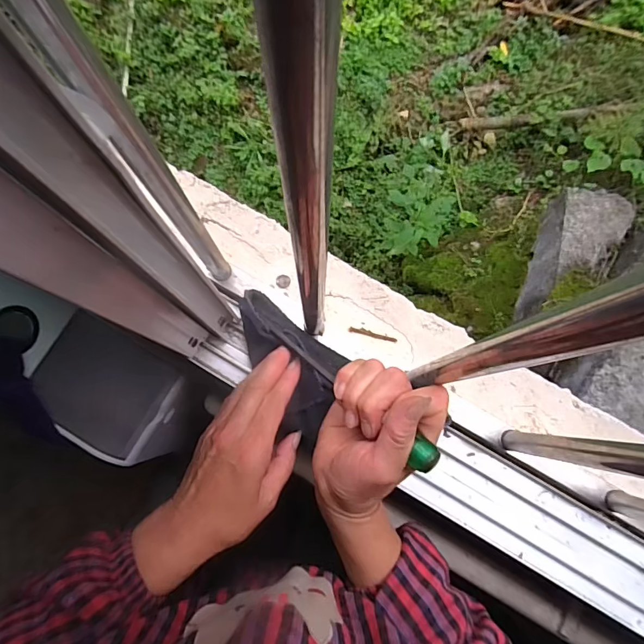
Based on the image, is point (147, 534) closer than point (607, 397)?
Yes

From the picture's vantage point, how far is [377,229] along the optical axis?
2.733m

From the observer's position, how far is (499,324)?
2166 millimetres

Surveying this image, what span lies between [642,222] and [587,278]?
0.336 metres

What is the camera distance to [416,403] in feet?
0.934

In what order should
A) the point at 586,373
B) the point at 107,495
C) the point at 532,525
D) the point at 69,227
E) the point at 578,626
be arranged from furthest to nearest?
the point at 586,373 → the point at 107,495 → the point at 578,626 → the point at 532,525 → the point at 69,227

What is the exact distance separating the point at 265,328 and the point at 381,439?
152 mm

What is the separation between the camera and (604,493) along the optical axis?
0.398m

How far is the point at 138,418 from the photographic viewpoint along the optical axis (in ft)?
1.529

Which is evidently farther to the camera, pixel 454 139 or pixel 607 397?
pixel 454 139

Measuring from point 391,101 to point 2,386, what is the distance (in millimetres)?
2702

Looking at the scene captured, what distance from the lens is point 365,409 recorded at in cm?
30.6

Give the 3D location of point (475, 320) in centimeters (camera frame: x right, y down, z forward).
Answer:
(80.4, -1.0, 225.3)

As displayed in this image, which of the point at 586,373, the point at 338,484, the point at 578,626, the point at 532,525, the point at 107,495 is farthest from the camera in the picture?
the point at 586,373

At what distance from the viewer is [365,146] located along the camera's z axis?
2.682 metres

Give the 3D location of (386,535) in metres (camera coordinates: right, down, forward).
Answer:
(0.052, 0.171, 0.345)

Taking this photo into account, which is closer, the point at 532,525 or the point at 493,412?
the point at 532,525

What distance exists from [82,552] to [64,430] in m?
0.175

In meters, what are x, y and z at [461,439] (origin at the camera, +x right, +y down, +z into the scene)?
(0.135, 0.113, 0.415)

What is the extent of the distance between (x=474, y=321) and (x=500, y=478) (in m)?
1.983

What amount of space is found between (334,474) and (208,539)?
4.30 inches

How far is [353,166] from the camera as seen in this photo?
277.7cm

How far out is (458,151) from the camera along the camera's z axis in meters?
2.549
